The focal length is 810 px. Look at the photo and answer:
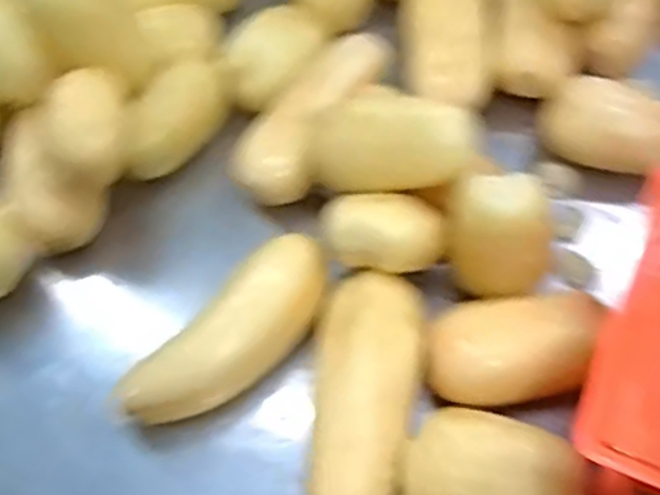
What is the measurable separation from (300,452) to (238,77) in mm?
333

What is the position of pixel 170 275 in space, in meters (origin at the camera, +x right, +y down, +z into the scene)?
(-0.139, 0.024, 0.740)

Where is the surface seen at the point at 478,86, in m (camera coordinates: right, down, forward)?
(0.133, -0.144, 0.710)

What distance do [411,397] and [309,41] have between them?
34.9cm

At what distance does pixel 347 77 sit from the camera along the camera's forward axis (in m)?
0.709

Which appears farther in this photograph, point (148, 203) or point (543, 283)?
point (148, 203)

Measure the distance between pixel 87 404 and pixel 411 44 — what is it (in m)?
0.411

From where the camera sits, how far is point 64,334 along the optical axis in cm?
65.0

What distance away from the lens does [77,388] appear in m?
0.632

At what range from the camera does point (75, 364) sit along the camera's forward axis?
641 millimetres

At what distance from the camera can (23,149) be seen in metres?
0.690

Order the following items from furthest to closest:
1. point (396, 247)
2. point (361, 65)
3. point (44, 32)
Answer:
point (361, 65) > point (44, 32) > point (396, 247)

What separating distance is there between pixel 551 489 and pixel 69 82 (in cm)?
46.3

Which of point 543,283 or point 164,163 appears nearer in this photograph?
point 543,283

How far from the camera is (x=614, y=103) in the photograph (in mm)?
689

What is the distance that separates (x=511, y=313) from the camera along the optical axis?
1.879 ft

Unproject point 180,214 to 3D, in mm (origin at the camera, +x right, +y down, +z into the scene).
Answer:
(-130, -30, 734)

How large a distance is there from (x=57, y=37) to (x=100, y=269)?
0.191 meters

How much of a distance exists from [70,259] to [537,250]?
37.8cm

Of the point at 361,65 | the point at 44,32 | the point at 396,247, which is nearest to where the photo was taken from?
the point at 396,247

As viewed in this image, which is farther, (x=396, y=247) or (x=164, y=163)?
(x=164, y=163)

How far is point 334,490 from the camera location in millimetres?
539

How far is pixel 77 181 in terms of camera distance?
2.102 feet
